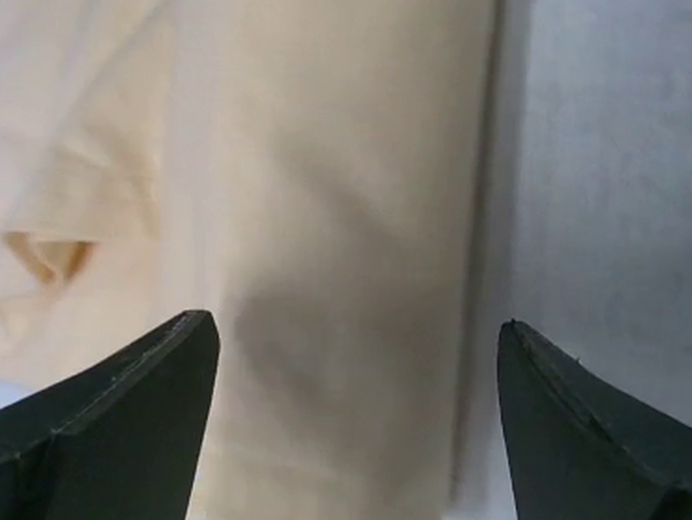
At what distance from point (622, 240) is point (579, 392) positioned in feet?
0.19

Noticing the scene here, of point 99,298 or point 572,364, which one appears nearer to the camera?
point 572,364

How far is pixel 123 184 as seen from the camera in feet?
0.80

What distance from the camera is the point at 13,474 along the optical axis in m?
0.07

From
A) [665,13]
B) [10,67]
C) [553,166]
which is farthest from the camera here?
[10,67]

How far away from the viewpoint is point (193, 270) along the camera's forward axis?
175 millimetres

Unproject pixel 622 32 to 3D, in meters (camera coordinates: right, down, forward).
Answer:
(0.055, -0.045, 0.141)

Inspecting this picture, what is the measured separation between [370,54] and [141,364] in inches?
2.95

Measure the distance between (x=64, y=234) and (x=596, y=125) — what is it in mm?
179

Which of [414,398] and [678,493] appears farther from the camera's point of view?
[414,398]

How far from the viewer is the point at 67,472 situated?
8.4 centimetres

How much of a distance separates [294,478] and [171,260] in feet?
0.20

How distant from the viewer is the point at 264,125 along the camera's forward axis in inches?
6.07

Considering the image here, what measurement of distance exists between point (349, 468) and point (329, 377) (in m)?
0.02

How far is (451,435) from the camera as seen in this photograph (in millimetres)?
175

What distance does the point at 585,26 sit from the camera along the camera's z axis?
146 mm

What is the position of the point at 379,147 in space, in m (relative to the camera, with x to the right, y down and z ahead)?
(0.007, -0.023, 0.150)

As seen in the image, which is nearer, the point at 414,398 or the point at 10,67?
the point at 414,398

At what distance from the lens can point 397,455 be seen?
166mm

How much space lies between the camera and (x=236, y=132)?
0.516 ft

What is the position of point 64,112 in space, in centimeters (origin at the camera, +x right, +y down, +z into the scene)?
(-10.4, -5.5, 27.3)

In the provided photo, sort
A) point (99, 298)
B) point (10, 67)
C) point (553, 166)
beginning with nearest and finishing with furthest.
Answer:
point (553, 166) → point (99, 298) → point (10, 67)

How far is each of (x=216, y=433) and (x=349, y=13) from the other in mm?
98
